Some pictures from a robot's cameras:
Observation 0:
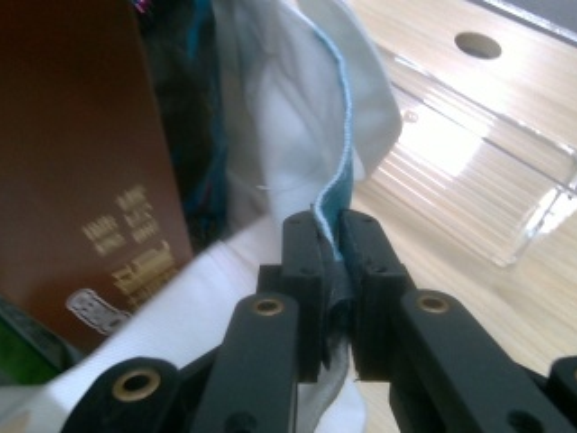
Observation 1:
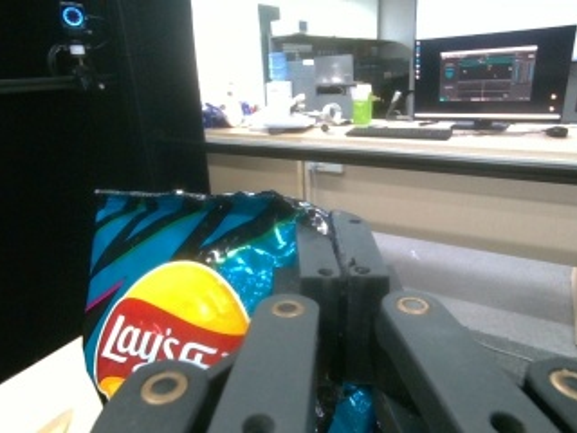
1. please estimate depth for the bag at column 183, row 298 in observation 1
4.8 inches
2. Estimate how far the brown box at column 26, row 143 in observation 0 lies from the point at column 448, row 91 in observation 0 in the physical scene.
14.3 inches
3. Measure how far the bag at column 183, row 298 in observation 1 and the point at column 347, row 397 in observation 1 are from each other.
2.4 inches
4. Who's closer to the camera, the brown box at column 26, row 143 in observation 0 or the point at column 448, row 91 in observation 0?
The brown box at column 26, row 143 in observation 0
